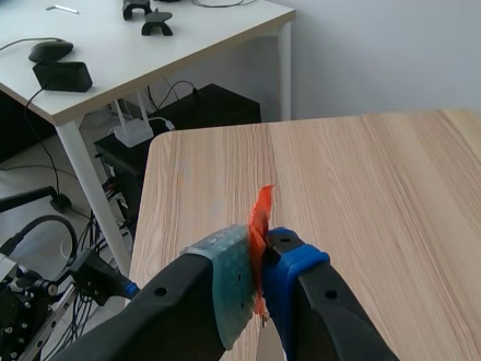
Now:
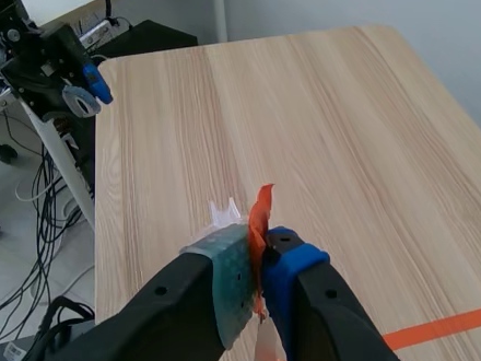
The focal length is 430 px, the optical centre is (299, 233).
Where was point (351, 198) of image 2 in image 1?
[436, 332]
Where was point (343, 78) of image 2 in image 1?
[424, 169]
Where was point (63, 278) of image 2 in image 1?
hidden
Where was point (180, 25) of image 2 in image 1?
[244, 90]
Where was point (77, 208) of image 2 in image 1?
[117, 269]
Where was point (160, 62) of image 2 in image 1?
[218, 139]
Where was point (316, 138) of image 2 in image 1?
[392, 245]
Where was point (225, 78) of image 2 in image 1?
[288, 161]
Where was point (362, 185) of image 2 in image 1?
[450, 315]
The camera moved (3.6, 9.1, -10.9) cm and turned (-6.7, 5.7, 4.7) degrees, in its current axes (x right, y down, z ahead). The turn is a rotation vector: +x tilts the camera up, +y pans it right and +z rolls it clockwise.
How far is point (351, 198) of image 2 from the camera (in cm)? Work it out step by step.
In image 1: (436, 332)
Lens distortion: small
With the camera's turn undone = (436, 332) rotated by (6.7, -5.7, -4.7) degrees = (393, 269)
Shift in y = 269 - 198 = 71 px
Pixels from centre = 269 - 233 = 36 px
Depth = (focal length × move down - pixels from centre × move ahead) / shift = (430 × 9.1 - 36 × (-10.9)) / 71 = (3913 - (-392.4)) / 71 = 4305.4 / 71 = 60.6 cm
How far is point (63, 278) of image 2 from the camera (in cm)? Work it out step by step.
In image 1: hidden, so can't triangulate
Depth by eye ≈ 132.6 cm
